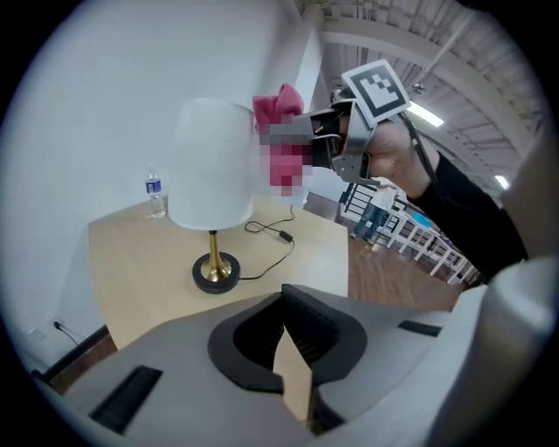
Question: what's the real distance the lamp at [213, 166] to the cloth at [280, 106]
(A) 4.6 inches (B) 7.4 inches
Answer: A

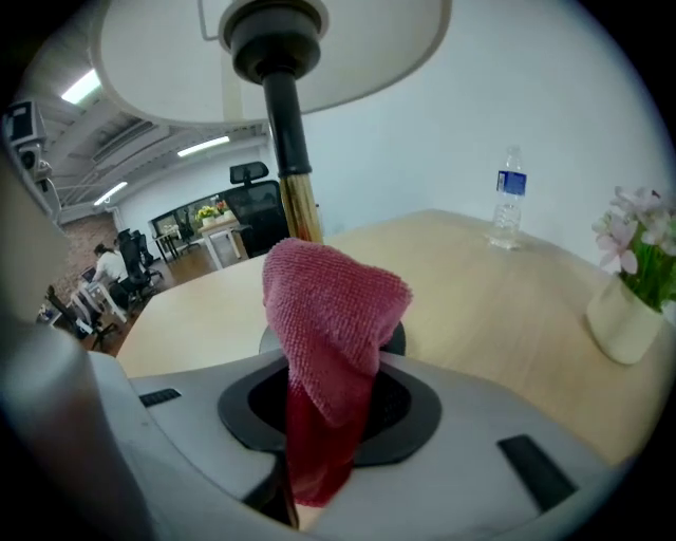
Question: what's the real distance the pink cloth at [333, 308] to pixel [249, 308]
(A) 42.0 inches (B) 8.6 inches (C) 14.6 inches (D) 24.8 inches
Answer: B

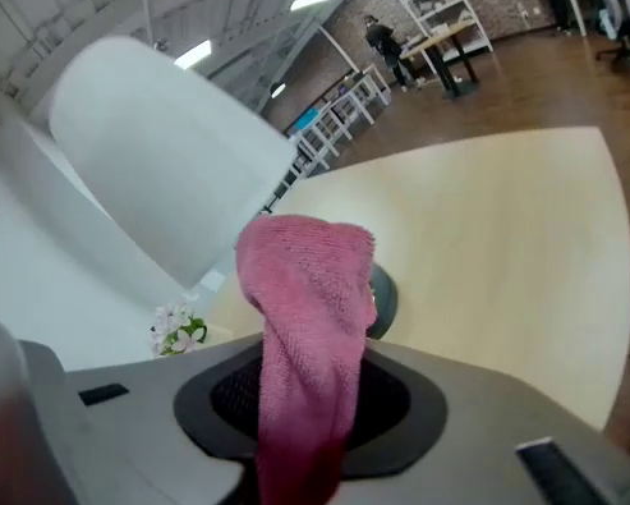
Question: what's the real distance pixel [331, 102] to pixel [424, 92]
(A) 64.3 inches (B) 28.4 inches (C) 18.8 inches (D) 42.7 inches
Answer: A

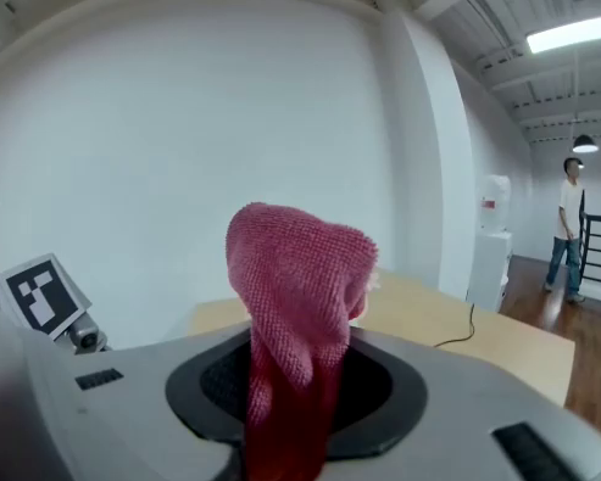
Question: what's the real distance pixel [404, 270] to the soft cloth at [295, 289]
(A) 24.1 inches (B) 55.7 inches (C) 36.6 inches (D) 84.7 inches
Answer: B

